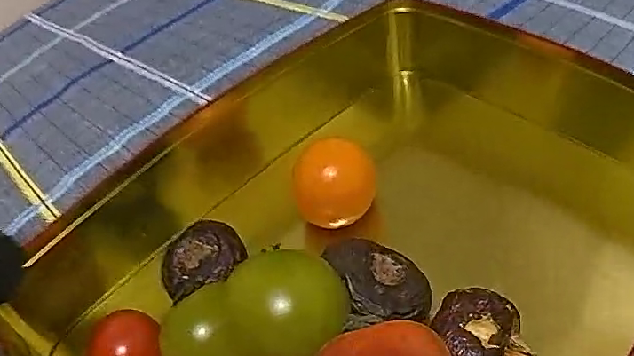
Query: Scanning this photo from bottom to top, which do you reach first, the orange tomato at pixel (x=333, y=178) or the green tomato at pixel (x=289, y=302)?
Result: The green tomato.
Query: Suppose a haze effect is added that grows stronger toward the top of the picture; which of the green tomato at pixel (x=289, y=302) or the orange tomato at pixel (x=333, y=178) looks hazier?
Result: The orange tomato.
